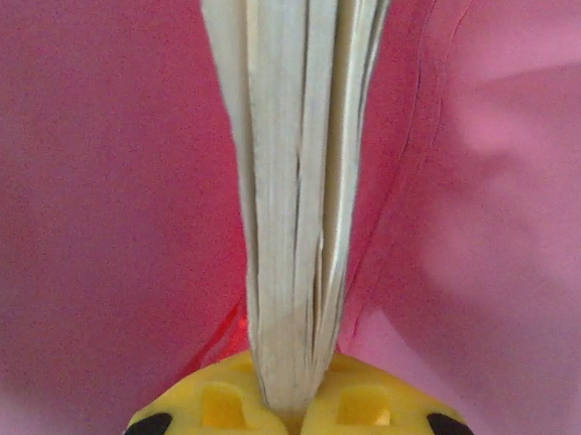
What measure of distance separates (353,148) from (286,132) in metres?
0.011

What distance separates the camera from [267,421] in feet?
0.204

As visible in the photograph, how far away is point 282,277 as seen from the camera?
2.41 inches

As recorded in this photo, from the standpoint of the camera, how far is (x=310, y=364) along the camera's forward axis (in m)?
0.067

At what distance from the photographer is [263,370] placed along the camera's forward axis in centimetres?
6.8

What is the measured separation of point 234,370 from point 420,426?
36 millimetres

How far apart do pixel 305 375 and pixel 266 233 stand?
1.05 inches

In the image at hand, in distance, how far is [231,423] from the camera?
71 mm

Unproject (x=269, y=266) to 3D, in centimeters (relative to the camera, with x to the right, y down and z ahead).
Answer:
(-0.3, 0.8, 6.1)

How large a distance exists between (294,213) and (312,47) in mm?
23

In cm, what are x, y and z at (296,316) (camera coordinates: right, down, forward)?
(0.1, 1.6, 6.3)

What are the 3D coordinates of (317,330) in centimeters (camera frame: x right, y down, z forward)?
(0.4, 1.9, 6.6)

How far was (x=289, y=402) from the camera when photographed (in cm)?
6.6

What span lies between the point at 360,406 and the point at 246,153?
1.96 inches

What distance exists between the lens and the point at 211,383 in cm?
7.3

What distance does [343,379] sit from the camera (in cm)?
7.4

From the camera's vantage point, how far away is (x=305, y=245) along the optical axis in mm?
60
